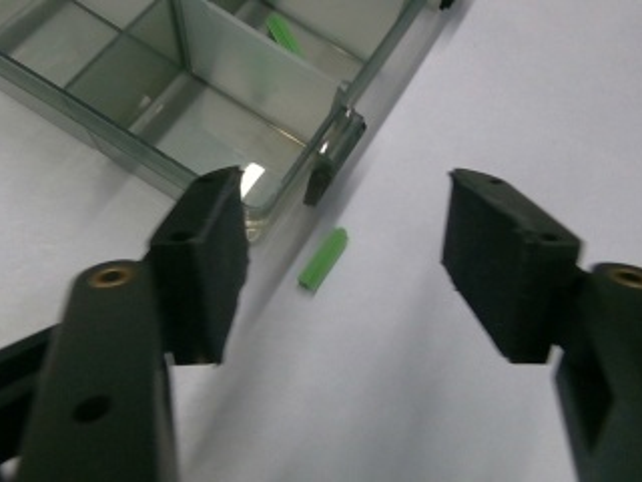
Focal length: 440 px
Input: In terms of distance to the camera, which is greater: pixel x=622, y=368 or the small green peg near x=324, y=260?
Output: the small green peg near x=324, y=260
